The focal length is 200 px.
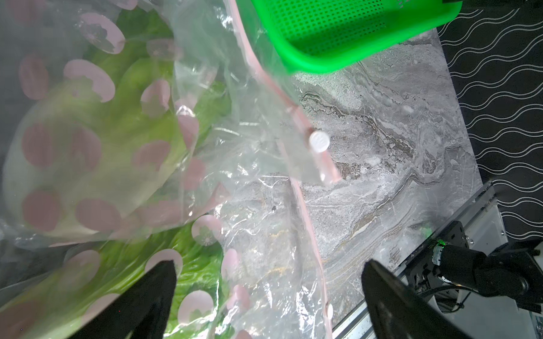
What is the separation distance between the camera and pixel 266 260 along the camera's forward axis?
0.892 ft

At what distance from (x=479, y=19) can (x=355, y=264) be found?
1.996 feet

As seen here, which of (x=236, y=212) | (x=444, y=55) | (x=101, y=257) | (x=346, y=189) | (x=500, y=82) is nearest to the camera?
(x=101, y=257)

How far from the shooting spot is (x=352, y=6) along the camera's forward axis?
337 millimetres

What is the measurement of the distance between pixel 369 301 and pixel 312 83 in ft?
0.967

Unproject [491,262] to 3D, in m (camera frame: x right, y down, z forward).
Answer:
(0.351, 0.138, 0.332)

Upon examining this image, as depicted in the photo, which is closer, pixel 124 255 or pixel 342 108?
pixel 124 255

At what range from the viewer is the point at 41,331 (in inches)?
4.94

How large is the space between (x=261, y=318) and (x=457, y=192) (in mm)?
501

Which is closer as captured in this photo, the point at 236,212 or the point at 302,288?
the point at 236,212

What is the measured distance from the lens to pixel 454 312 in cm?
39.9

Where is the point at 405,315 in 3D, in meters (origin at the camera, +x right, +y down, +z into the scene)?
(0.045, 0.046, 0.071)

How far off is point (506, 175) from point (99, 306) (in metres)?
0.812

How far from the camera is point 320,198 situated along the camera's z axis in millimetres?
313

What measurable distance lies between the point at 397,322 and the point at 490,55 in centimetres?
68.7

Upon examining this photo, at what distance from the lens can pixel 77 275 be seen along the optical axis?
144 millimetres

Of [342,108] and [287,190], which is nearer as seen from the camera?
[287,190]

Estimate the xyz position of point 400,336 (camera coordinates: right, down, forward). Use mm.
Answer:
(49, 59, 80)

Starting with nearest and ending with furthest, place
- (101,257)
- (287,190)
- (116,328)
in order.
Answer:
(116,328) → (101,257) → (287,190)

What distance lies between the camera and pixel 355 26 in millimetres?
335

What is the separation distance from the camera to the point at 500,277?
1.044 feet

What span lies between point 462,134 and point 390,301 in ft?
2.016

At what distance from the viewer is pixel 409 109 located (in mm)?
420
